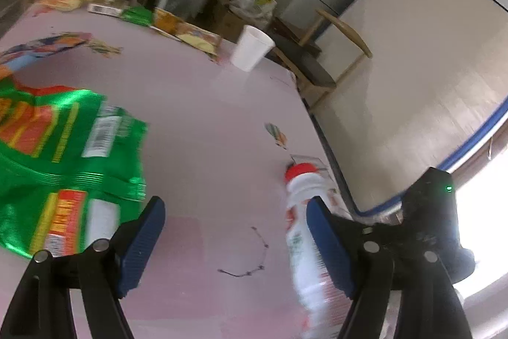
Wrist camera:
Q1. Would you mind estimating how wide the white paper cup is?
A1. ~6.4 centimeters

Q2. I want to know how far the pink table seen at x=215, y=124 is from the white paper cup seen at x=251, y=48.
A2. ~21.1 centimeters

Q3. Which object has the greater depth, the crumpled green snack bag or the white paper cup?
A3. the white paper cup

